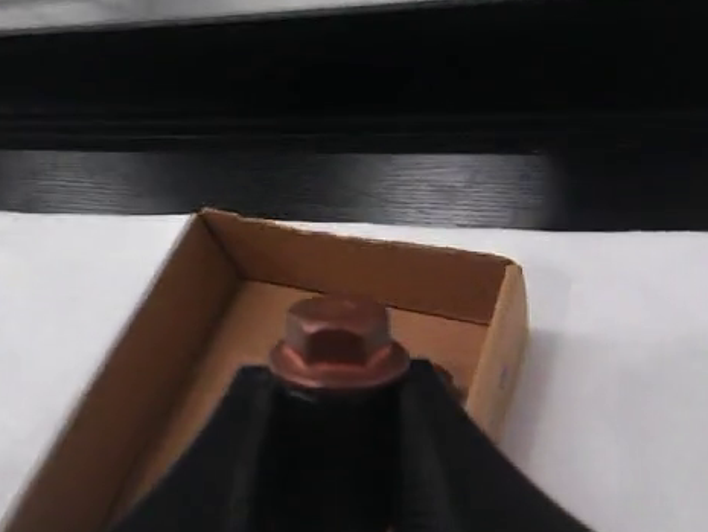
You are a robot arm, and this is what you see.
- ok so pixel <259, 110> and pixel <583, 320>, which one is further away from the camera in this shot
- pixel <259, 110>
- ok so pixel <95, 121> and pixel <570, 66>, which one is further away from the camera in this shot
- pixel <95, 121>
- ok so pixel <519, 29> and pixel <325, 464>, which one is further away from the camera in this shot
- pixel <519, 29>
